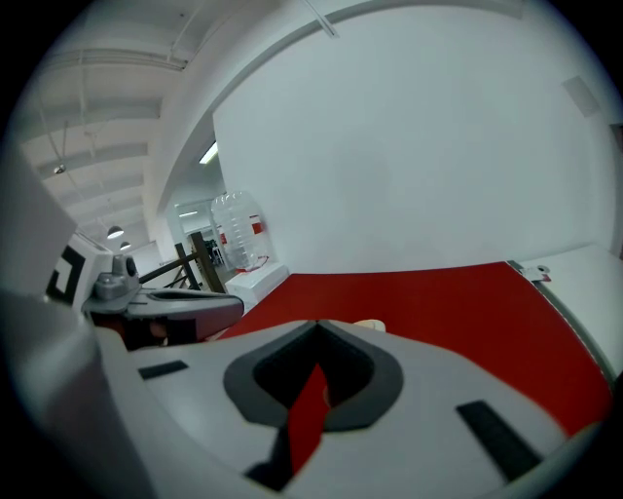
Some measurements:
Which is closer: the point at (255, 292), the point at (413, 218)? the point at (413, 218)
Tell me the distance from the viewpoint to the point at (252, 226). around 72.8 cm
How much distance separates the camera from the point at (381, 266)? around 64.8 cm
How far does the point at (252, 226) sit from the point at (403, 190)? around 71.6 cm
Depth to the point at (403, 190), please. around 50.8 cm
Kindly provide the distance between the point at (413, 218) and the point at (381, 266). around 25.5 cm
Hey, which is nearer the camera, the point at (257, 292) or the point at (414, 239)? the point at (414, 239)
